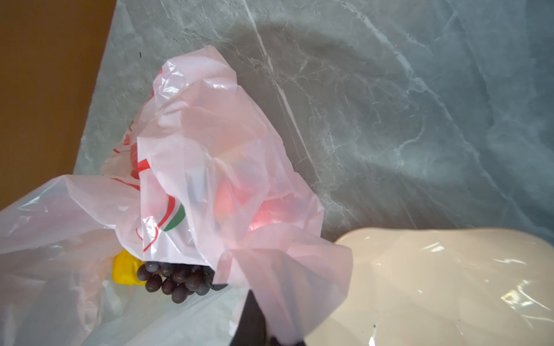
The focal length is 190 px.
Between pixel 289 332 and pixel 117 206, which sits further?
pixel 117 206

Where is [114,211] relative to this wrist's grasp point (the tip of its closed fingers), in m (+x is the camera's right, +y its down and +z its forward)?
(-0.122, -0.018, 0.059)

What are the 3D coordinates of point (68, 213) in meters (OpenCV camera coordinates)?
(-0.175, 0.038, 0.169)

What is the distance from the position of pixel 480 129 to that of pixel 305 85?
0.174 metres

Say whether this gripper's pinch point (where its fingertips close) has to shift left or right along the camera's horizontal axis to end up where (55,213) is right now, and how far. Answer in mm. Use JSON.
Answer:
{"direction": "left", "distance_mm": 179}

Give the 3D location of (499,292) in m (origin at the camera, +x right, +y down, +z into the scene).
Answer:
(0.172, 0.088, 0.146)

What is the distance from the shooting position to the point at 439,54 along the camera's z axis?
0.193 meters

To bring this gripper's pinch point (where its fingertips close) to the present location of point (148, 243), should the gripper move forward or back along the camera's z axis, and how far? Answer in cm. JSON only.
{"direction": "forward", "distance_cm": 3.0}

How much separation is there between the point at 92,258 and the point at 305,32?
0.365 meters

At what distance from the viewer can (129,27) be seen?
37.8 cm

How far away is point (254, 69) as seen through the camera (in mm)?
270

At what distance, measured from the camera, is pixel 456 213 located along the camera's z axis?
181 millimetres

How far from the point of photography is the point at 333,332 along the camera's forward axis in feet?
0.631

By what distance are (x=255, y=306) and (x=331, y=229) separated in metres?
0.168

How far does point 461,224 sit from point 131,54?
0.543 meters

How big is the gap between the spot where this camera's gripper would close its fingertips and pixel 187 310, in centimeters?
26.4

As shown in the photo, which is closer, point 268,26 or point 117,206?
point 117,206

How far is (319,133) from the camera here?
23.2 centimetres

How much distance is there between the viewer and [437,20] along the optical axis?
7.71 inches

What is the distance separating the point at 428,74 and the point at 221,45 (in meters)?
0.266

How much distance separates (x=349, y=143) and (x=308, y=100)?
2.77 inches

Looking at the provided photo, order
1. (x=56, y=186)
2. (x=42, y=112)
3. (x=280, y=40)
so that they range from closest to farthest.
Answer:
(x=56, y=186) < (x=280, y=40) < (x=42, y=112)

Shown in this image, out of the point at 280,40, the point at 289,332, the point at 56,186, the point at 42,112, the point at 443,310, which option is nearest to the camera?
the point at 289,332

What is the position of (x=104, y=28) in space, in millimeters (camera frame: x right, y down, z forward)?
(-379, -298, 442)

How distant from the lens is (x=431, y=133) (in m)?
0.192

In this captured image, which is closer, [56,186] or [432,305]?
[56,186]

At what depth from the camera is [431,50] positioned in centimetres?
19.6
